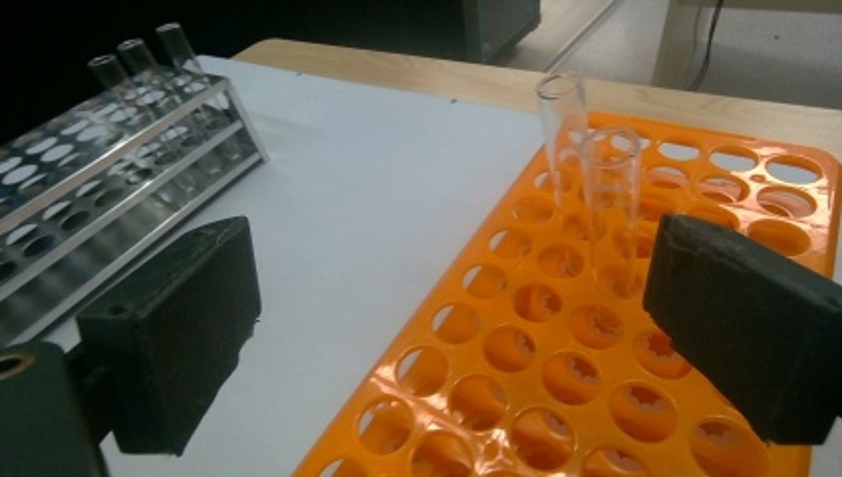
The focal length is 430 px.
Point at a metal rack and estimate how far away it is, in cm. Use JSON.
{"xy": [110, 173], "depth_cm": 28.0}
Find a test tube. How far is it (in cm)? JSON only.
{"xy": [612, 144], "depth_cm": 15.1}
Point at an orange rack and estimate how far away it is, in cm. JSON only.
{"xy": [531, 382], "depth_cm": 14.3}
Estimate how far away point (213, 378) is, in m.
0.07
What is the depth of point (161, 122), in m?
0.28
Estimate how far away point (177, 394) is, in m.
0.07
